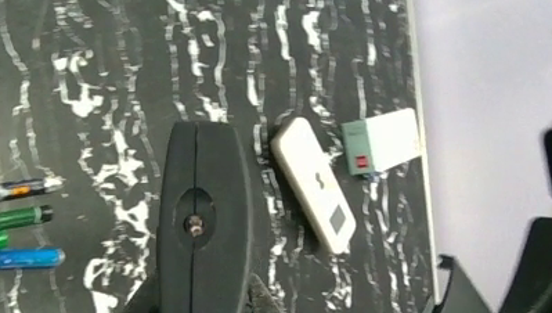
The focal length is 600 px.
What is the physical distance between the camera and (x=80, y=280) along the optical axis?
36.2cm

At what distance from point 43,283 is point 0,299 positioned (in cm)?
2.9

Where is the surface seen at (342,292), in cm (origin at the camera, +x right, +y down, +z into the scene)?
(6.6, 13.9, 60.9)

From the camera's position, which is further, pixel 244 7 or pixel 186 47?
pixel 244 7

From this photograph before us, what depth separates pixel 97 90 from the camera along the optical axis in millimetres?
395

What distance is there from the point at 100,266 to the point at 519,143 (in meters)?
0.610

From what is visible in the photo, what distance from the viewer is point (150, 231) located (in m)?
0.413

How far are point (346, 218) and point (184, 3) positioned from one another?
0.254 metres

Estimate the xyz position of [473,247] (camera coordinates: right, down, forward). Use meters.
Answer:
(0.267, 0.125, 0.835)

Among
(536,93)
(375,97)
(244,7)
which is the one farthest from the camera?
(536,93)

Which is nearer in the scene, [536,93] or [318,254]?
[318,254]

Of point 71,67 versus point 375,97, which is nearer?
point 71,67

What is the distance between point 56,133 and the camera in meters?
0.363

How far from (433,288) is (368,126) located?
0.908 ft

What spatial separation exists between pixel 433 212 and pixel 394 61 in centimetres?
23.1

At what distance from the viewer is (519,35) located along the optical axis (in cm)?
81.2

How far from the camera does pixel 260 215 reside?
51.8 cm

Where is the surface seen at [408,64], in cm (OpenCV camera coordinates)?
(16.9, -11.7, 80.8)

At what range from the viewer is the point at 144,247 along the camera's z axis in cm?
40.7

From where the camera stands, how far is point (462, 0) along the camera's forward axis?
0.860 m

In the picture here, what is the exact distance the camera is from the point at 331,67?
0.647m

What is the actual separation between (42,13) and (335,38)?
1.186 feet

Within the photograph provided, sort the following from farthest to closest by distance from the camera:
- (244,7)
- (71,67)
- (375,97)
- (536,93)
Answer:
(536,93)
(375,97)
(244,7)
(71,67)
